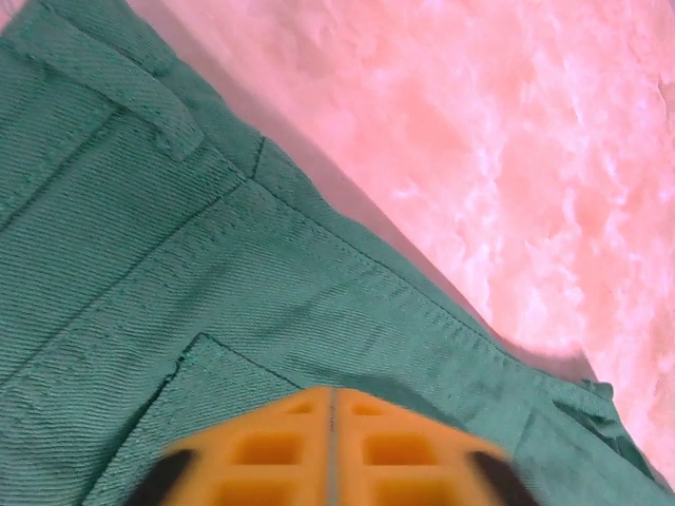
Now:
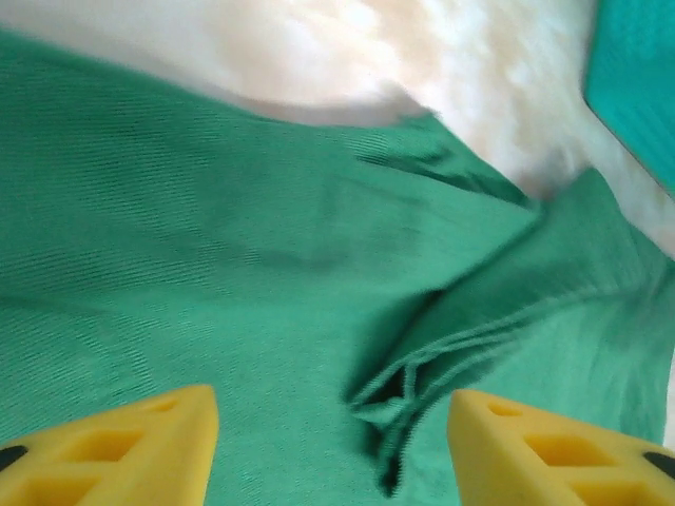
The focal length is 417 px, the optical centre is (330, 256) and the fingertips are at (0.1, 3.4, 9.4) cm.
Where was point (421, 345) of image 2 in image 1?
out of view
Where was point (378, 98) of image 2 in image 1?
[566, 352]
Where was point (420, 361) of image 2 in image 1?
out of view
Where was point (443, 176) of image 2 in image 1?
[602, 436]
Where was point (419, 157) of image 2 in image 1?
[590, 415]
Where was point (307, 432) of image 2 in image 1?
out of view
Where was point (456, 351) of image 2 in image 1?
out of view
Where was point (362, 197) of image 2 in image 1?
[548, 432]
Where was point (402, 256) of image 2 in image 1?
[567, 491]
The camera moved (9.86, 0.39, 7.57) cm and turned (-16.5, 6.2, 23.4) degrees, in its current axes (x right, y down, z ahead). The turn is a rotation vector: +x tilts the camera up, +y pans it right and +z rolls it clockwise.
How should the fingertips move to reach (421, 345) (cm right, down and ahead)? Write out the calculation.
In image 1: out of view, so can't triangulate
Depth by eye ≈ 19.5 cm
Right of the camera = (x - centre x) · depth / focal length = (421 - 330) · 19.5 / 417 = 4.3 cm
Down from the camera = (y - centre y) · depth / focal length = (345 - 256) · 19.5 / 417 = 4.2 cm
From the fingertips = (right, down, depth) - fingertips = (4.3, 4.2, 19.5) - (0.1, 3.4, 9.4) = (4.2, 0.8, 10.1) cm
Would the fingertips close on that exact spot? no
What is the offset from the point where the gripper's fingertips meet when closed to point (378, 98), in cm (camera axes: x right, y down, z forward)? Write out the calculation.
In image 1: (566, 352)
Lens distortion: small
With the camera's turn undone = (566, 352) rotated by (16.5, -6.2, -23.4) degrees = (506, 144)
Shift in x = 506 - 378 = 128 px
Pixels from centre = 506 - 330 = 176 px
Depth = (focal length · move right - pixels from centre · move ahead) / shift = (417 · 9.86 - 176 · 7.57) / 128 = (4111.62 - 1332.32) / 128 = 2779.3 / 128 = 21.7 cm
Right of the camera = (x - centre x) · depth / focal length = (378 - 330) · 21.7 / 417 = 2.5 cm
Down from the camera = (y - centre y) · depth / focal length = (98 - 256) · 21.7 / 417 = -8.2 cm
From the fingertips = (right, down, depth) - fingertips = (2.5, -8.2, 21.7) - (0.1, 3.4, 9.4) = (2.4, -11.6, 12.3) cm
Would the fingertips close on that exact spot? no
